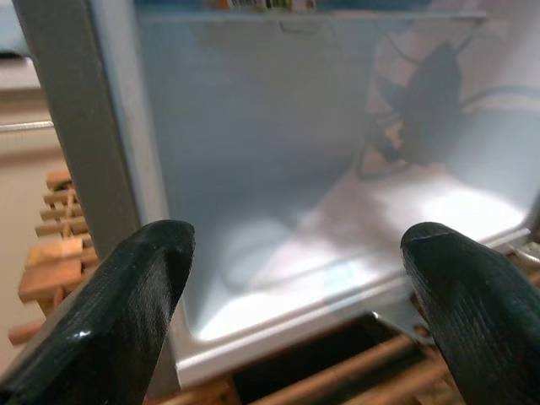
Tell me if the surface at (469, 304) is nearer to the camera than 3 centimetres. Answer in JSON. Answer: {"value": false}
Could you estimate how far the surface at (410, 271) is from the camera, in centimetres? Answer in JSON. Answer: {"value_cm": 10}
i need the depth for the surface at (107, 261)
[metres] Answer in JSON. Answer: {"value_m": 0.07}
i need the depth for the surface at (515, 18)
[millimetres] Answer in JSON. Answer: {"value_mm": 307}
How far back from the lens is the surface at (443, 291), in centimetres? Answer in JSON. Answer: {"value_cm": 8}
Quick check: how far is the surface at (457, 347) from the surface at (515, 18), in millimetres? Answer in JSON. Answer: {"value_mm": 355}
